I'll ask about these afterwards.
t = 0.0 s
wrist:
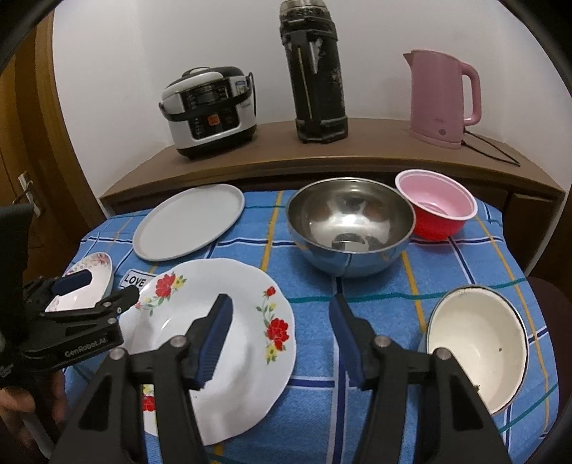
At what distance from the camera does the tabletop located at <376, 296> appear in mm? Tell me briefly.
Roughly 188 mm from the viewpoint.

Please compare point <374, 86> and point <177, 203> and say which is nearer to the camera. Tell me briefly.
Point <177, 203>, it seems.

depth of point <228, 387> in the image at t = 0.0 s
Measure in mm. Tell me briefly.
141 mm, roughly.

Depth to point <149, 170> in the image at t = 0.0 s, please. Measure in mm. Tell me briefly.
508 mm from the camera.

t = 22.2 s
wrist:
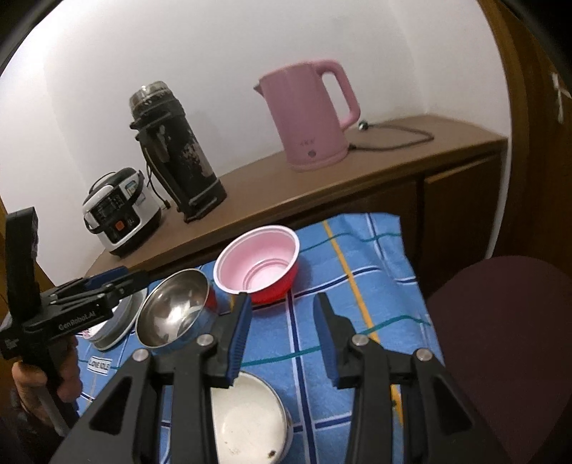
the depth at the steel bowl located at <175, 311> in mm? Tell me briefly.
Estimated at 288 mm.

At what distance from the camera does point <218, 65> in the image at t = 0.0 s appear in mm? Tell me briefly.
529 mm.

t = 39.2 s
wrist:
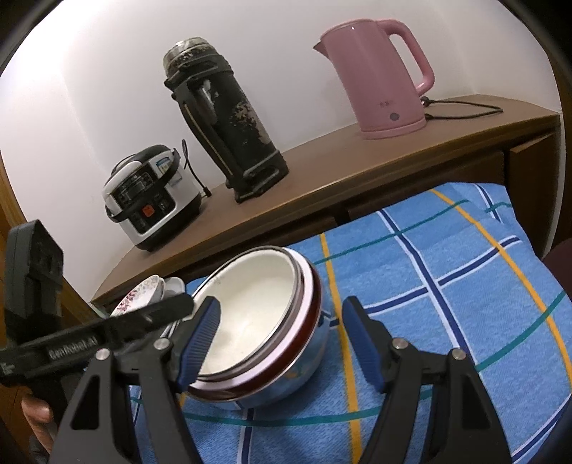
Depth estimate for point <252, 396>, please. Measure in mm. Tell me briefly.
90 mm from the camera.

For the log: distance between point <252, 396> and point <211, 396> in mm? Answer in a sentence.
I'd say 23 mm.

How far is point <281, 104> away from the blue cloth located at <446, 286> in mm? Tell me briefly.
About 609 mm, straight-line.

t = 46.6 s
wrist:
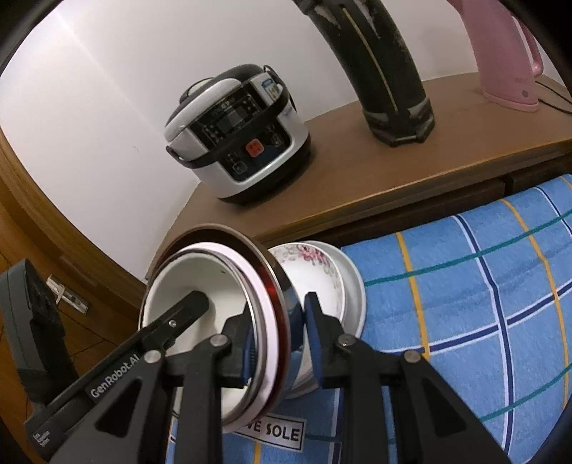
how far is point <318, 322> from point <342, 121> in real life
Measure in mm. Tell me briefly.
Roughly 448 mm in a straight line.

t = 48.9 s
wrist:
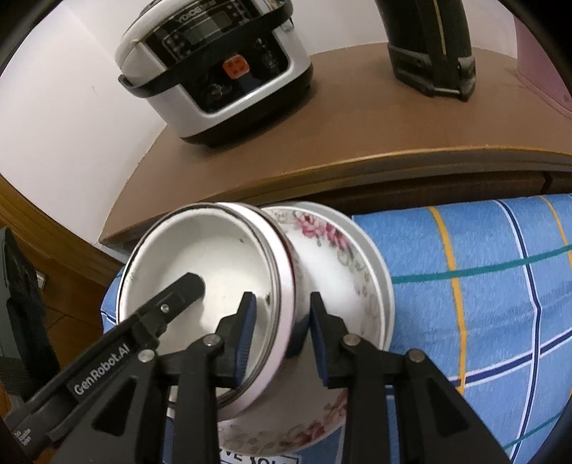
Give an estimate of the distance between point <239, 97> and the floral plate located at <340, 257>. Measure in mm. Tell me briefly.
Somewhere around 177 mm.

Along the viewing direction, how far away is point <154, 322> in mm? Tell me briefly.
Looks like 102 mm.

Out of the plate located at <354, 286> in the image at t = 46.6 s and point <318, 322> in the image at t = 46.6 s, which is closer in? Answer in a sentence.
Point <318, 322> in the image at t = 46.6 s is in front.

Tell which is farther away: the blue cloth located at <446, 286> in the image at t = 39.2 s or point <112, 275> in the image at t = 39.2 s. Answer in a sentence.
Point <112, 275> in the image at t = 39.2 s is deeper.

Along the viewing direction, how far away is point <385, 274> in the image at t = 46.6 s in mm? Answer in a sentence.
It's about 206 mm away.

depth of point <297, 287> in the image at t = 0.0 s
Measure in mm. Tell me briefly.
About 213 mm.

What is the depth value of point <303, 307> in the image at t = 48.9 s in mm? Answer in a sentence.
That's 97 mm.

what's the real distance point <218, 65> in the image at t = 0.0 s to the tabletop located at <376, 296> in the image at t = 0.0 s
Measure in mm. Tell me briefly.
About 790 mm.

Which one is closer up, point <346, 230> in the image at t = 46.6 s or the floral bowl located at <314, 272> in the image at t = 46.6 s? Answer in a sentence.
The floral bowl located at <314, 272> in the image at t = 46.6 s is the nearer one.

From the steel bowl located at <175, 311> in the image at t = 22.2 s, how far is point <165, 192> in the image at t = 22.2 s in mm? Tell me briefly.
Best guess: 601 mm.

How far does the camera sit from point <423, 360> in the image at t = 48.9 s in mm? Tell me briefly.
Approximately 61 mm.

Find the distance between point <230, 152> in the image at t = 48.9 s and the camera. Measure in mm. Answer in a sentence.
The camera is 229 mm from point <230, 152> in the image at t = 48.9 s.

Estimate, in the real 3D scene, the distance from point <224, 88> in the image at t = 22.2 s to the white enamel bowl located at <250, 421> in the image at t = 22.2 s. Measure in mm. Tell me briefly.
789 mm or so.

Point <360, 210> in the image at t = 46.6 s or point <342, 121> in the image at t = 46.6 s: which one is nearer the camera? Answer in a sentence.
Pretty sure it's point <360, 210> in the image at t = 46.6 s.

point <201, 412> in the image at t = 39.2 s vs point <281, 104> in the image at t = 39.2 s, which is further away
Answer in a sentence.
Point <281, 104> in the image at t = 39.2 s is further.

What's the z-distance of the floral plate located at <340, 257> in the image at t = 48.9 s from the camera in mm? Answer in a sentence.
It's 133 mm away.

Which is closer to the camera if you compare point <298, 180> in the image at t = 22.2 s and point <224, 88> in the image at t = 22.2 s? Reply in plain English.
Point <298, 180> in the image at t = 22.2 s, by the look of it.

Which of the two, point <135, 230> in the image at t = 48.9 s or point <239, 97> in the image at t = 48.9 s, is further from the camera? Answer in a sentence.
Point <135, 230> in the image at t = 48.9 s lies farther out.

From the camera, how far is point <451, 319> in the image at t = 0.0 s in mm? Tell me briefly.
128 mm.

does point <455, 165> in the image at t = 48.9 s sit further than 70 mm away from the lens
Yes

